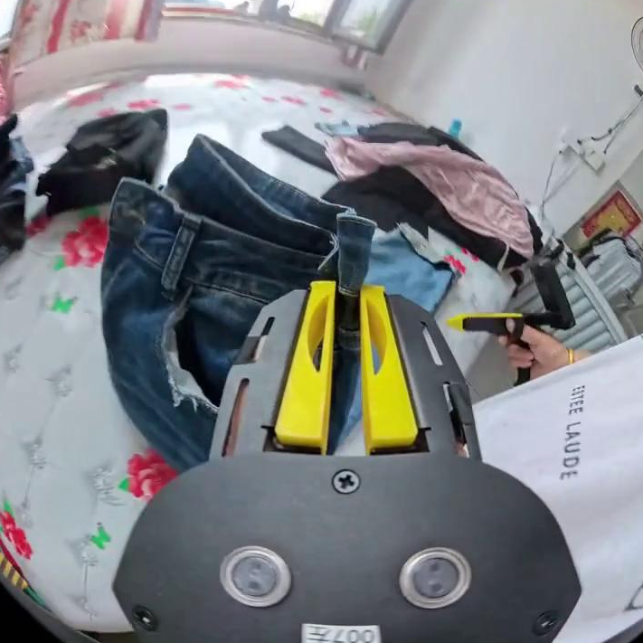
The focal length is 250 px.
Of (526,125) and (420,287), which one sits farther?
(526,125)

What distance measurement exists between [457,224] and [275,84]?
156.6 cm

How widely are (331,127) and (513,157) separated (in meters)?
1.500

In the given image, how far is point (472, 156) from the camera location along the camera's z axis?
801 mm

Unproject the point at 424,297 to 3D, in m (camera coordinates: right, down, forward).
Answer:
(0.221, -0.047, 0.517)

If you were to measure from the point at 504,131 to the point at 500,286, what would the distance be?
5.151 feet

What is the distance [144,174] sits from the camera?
1.469 feet

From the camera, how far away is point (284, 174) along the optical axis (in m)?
0.672

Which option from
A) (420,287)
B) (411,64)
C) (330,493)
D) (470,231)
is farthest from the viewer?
(411,64)

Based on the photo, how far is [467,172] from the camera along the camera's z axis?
76.4 centimetres

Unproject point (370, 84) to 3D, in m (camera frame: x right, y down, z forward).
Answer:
(0.415, -2.278, 1.743)

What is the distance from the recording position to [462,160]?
2.417ft

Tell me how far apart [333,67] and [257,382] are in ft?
8.619

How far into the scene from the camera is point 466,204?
30.43 inches

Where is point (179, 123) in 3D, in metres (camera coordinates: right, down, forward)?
(-0.556, -0.695, 0.677)

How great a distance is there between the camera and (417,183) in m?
0.764

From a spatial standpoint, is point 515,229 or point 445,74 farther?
point 445,74

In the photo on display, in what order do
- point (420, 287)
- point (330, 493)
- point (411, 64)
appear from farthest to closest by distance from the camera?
point (411, 64) → point (420, 287) → point (330, 493)

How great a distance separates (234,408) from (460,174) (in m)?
1.048

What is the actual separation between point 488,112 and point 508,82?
1.005 ft

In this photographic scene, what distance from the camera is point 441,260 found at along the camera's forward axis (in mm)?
582

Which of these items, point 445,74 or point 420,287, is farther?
point 445,74

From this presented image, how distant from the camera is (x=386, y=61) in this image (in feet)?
4.816
